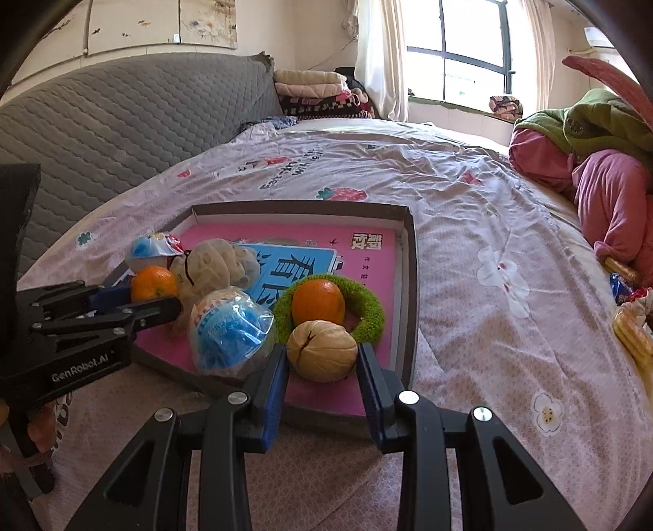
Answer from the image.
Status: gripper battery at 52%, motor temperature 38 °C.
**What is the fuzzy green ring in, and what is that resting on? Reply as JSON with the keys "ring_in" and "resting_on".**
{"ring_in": "shallow tray with a pink base", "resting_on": "bed"}

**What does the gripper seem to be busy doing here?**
Picking up or sorting small items

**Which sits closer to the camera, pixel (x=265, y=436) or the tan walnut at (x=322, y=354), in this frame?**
Pixel (x=265, y=436)

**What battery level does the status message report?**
52%

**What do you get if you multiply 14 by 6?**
84

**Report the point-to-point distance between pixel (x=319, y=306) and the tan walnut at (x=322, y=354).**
4.8 cm

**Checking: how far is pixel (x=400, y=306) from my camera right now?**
17.5 cm

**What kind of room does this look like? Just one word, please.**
Bedroom

